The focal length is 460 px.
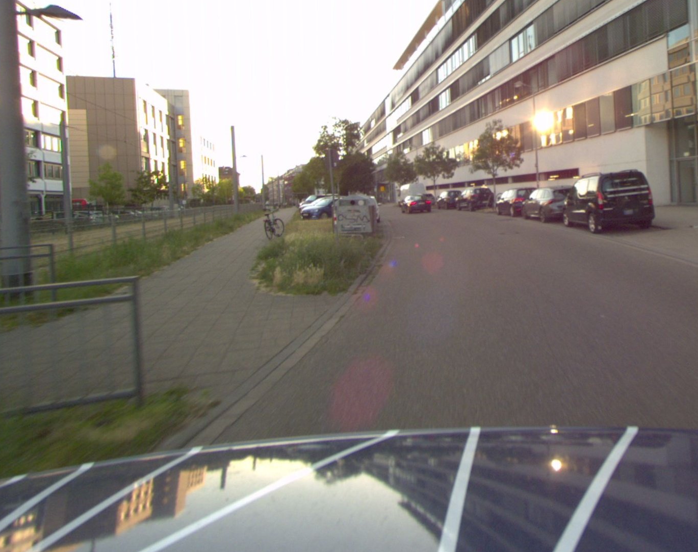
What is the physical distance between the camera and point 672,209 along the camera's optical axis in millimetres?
18044

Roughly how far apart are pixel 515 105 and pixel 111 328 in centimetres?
3444

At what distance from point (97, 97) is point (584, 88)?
75934mm

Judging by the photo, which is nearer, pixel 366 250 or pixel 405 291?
pixel 405 291

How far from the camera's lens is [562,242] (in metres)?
12.3

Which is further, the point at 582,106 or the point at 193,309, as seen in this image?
the point at 582,106

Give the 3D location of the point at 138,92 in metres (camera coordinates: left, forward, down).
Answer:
(31.26, 78.91, -28.60)

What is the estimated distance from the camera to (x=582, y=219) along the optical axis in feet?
42.5

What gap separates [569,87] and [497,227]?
13222mm

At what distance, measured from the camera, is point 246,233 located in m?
23.0

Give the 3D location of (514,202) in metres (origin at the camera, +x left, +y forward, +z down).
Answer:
(-8.15, 21.78, -3.46)

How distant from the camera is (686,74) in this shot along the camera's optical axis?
52.0ft

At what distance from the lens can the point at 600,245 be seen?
11.1 metres

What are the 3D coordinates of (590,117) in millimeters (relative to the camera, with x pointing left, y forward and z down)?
(-13508, 23054, -8781)

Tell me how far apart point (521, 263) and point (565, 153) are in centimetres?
2071

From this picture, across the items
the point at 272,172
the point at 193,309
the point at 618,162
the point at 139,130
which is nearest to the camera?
the point at 193,309

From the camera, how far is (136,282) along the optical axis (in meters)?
11.0

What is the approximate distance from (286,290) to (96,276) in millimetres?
4488

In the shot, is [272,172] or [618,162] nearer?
[618,162]

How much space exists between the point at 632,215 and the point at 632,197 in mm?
533

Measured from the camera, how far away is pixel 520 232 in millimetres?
15914

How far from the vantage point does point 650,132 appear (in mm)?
18969

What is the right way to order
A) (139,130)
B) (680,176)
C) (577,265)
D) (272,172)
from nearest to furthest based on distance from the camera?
(577,265)
(680,176)
(272,172)
(139,130)
